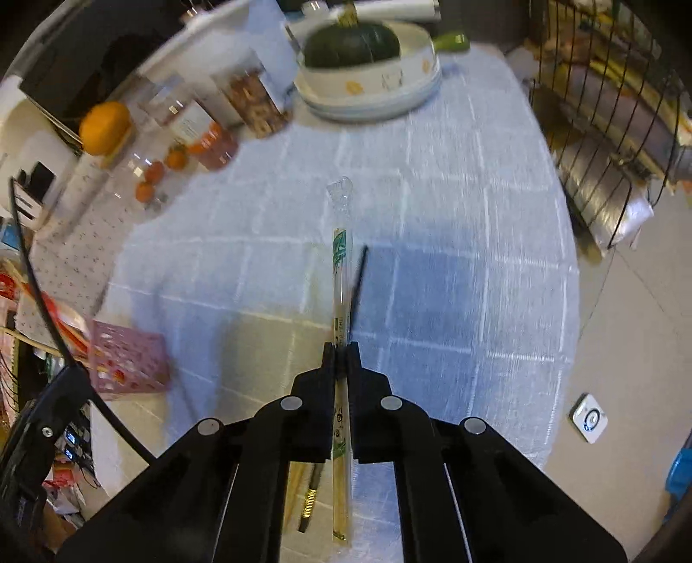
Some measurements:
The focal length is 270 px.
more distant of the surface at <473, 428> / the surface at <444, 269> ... The surface at <444, 269>.
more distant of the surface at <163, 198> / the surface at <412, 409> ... The surface at <163, 198>.
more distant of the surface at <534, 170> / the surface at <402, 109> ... The surface at <402, 109>.
